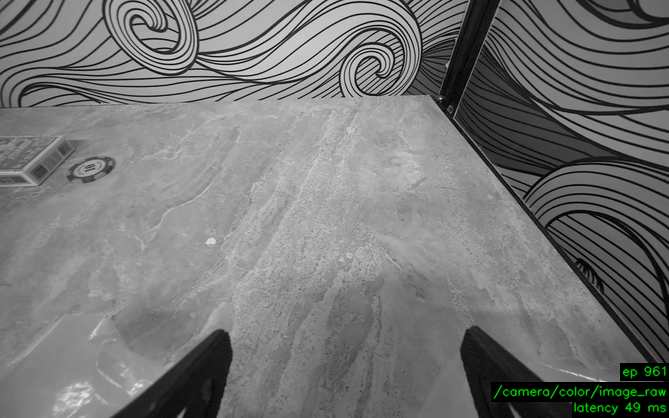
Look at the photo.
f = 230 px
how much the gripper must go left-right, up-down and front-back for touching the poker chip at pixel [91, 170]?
left 26.5 centimeters, up 1.1 centimeters, forward 17.3 centimeters
